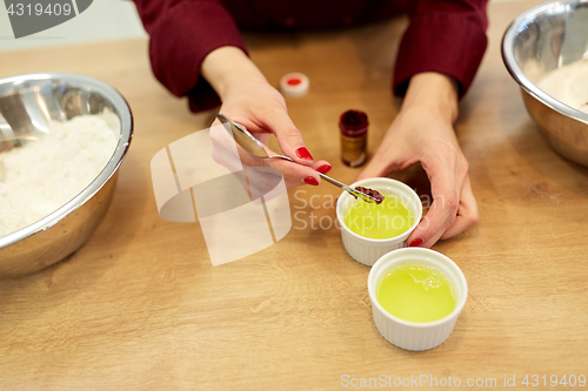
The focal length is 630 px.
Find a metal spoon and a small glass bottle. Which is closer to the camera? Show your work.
Metal spoon: at (262, 154), depth ≈ 49.8 cm
Small glass bottle: at (353, 137), depth ≈ 57.1 cm
Compare the depths: 49.8 < 57.1
Closer: metal spoon
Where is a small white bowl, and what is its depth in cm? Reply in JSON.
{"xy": [414, 329], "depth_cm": 43.4}
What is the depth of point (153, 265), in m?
0.533
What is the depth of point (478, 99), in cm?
65.3
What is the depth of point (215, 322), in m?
0.488
